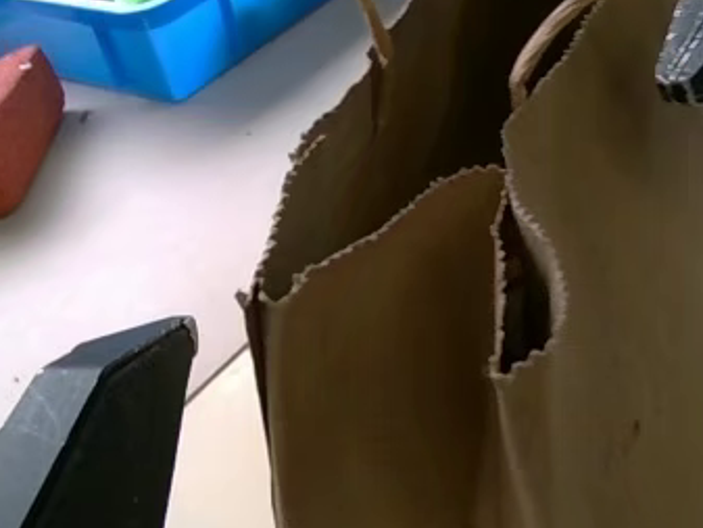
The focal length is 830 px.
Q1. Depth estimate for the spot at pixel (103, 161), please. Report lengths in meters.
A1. ~0.467 meters

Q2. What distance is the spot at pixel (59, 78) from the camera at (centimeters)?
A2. ~54.0 centimeters

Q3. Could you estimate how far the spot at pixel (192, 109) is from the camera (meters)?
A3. ~0.495 meters

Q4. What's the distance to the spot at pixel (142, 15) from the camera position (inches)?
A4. ~17.3 inches

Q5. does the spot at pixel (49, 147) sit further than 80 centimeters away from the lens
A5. No

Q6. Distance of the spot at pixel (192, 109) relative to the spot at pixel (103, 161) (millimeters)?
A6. ~62 millimeters

